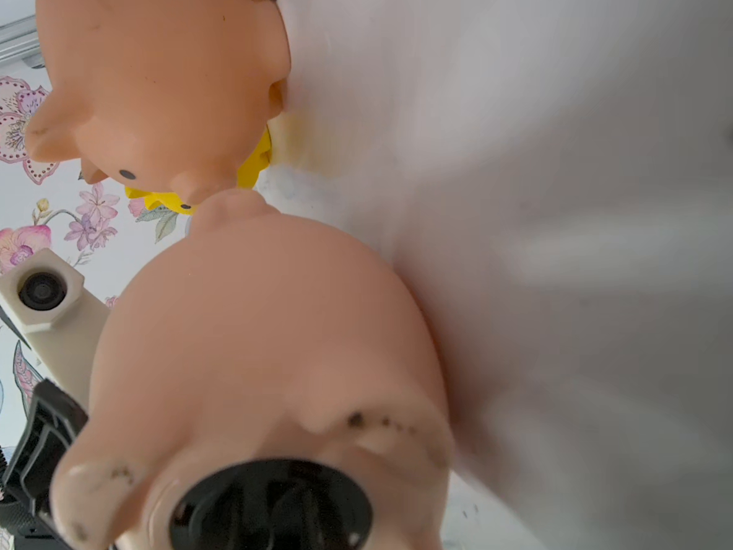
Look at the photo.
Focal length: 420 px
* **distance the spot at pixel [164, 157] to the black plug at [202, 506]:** 125 mm.
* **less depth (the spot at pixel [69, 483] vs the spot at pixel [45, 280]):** The spot at pixel [69, 483].
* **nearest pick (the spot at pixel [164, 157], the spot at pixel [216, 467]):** The spot at pixel [216, 467].
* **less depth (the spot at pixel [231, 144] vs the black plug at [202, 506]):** The black plug at [202, 506].
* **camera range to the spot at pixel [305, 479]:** 84 mm.
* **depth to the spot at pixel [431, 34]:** 75 mm.
